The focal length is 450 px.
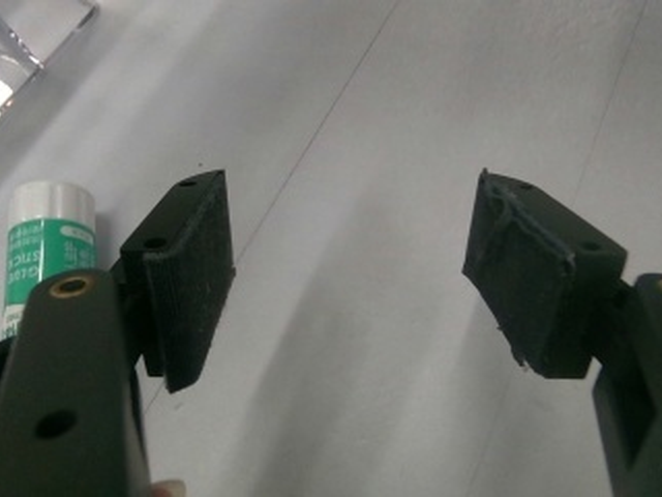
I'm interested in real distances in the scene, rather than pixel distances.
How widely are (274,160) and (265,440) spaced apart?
3.75 inches

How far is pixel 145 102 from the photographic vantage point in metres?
0.181

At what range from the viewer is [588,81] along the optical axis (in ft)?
0.559

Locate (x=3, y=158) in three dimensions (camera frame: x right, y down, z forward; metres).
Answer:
(-0.131, -0.036, 0.175)

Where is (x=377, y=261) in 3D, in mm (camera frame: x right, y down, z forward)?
(15, 4, 148)

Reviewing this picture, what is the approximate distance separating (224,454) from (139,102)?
0.455ft

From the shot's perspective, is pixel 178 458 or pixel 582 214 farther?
pixel 582 214

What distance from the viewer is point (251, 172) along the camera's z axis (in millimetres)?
164

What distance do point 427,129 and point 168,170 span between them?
0.320ft

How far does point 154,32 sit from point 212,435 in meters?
0.170

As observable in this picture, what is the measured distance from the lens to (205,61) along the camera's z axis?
0.187 meters

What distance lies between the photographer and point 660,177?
0.502 ft

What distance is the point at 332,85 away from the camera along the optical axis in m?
0.178

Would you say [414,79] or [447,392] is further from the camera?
[414,79]

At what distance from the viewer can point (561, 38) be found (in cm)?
18.0

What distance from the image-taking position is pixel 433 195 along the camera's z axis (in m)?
0.156

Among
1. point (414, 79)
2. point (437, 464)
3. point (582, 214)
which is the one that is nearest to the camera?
point (437, 464)

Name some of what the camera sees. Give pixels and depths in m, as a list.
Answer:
- green-and-white glue stick [46,253]: 0.130 m
